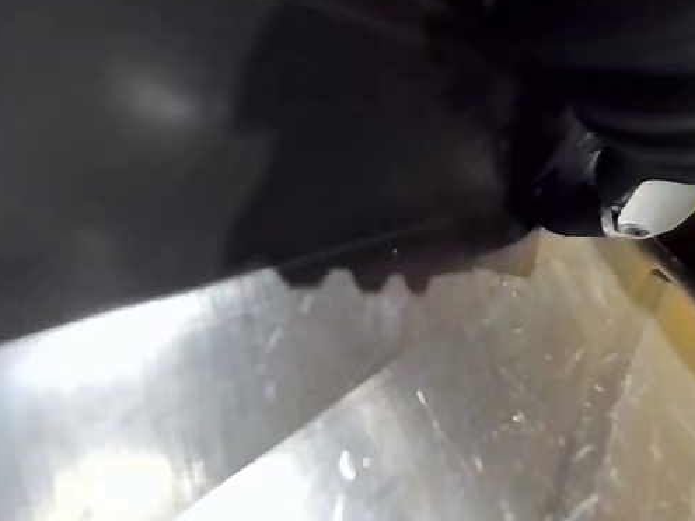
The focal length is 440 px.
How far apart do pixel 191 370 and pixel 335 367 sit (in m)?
0.03

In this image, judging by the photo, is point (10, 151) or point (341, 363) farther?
point (341, 363)

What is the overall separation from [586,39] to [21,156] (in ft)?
0.30

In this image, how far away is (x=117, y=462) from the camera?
0.240 ft

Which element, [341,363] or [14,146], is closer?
[14,146]

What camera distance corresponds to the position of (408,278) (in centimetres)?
11.8

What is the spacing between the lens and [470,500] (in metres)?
0.09

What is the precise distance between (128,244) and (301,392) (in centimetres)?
4.4

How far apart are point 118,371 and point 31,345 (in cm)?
1.3

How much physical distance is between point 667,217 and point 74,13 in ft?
0.44

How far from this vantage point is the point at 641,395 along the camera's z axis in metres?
0.14

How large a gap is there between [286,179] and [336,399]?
50 millimetres

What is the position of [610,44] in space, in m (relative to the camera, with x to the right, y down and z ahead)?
(0.043, -0.036, 0.071)

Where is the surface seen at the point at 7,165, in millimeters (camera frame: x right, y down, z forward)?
(-51, -14, 72)

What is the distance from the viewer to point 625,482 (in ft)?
0.37

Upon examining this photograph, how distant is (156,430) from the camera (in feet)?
0.26

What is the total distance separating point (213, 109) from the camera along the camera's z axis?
0.09m

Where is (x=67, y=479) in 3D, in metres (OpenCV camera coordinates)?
(-0.042, 0.034, 0.070)

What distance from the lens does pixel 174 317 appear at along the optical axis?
8.8cm

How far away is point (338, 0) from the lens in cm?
10.5
